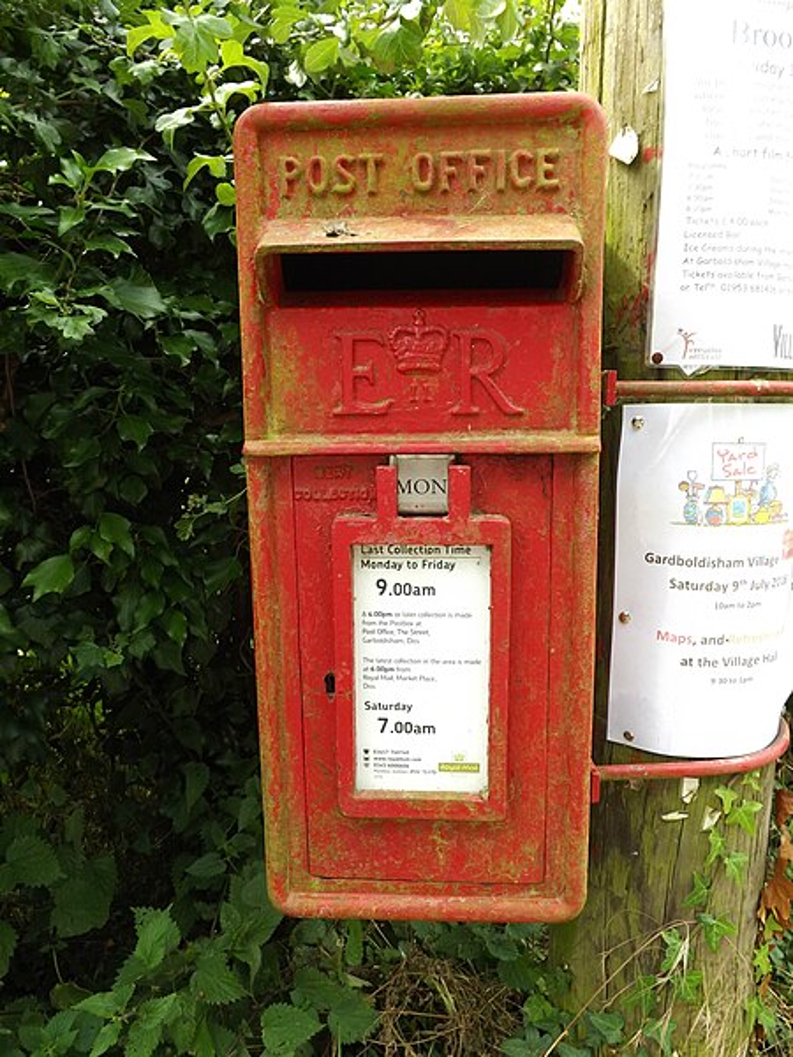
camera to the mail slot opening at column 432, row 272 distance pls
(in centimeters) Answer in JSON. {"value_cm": 89.6}
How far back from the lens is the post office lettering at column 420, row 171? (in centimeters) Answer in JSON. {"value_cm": 77.8}
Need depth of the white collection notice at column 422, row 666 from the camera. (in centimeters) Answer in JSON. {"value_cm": 83.5}
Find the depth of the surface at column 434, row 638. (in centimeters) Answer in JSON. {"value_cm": 83.1}
